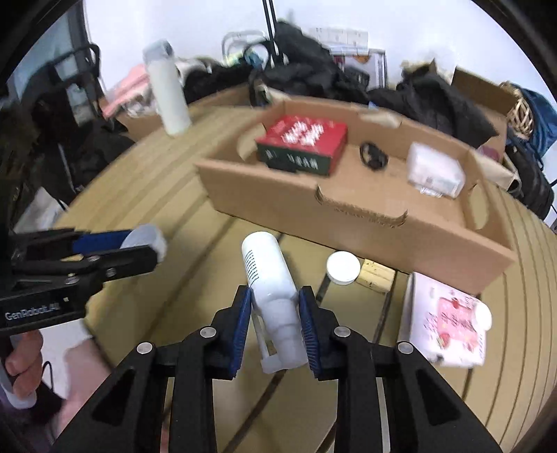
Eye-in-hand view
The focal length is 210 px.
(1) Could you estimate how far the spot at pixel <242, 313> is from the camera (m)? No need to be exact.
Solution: The depth is 0.09 m.
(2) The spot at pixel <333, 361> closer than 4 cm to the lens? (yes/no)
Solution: No
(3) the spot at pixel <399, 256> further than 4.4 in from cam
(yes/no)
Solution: Yes
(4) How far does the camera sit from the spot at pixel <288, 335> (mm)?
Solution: About 100 mm from the camera.
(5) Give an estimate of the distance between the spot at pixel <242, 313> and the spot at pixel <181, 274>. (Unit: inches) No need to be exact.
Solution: Just about 5 in.
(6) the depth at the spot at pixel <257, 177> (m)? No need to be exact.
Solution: About 0.17 m.
